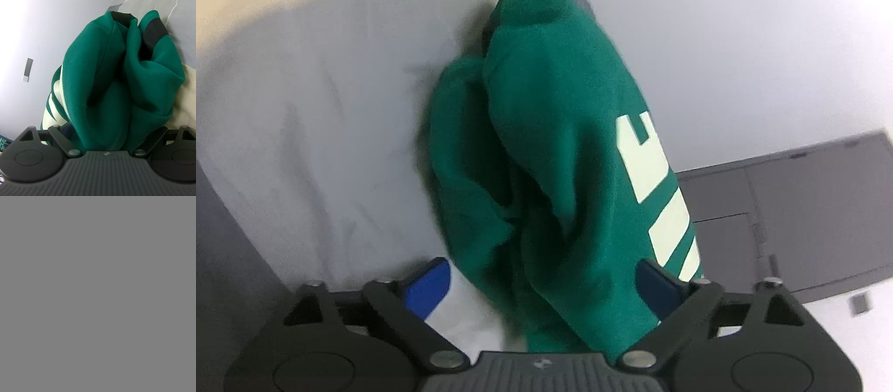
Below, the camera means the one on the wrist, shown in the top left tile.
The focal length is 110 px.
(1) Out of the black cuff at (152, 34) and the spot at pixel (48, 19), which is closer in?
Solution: black cuff at (152, 34)
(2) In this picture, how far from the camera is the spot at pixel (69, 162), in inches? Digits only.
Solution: 1.9
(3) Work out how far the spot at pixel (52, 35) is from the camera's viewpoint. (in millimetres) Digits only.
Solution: 1184
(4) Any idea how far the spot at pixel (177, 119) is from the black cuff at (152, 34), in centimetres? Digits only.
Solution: 9.8
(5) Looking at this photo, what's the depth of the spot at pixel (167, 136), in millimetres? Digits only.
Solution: 75
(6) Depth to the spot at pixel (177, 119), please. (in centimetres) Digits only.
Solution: 9.9
